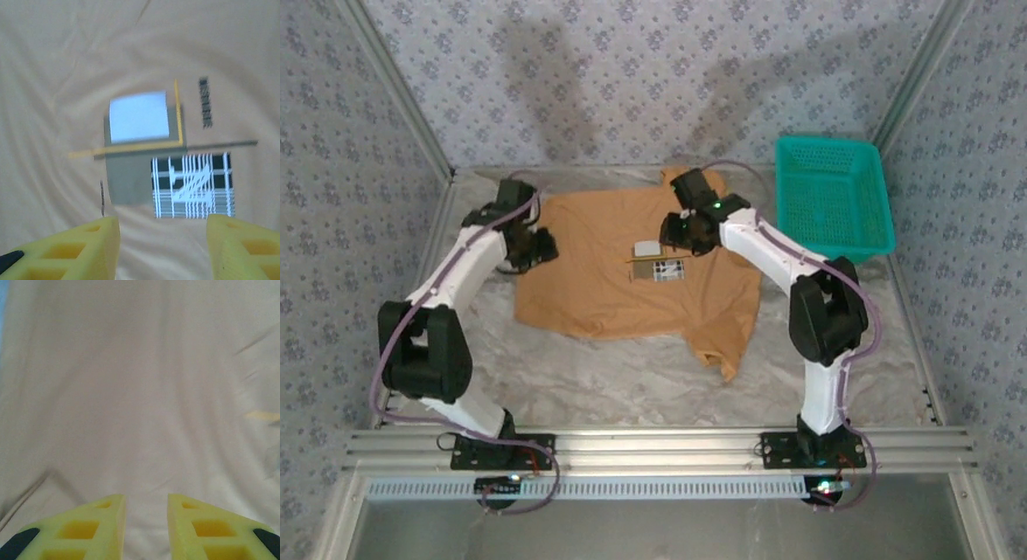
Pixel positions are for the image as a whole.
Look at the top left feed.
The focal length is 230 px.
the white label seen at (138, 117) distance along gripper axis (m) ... 0.146
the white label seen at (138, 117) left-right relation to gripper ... left
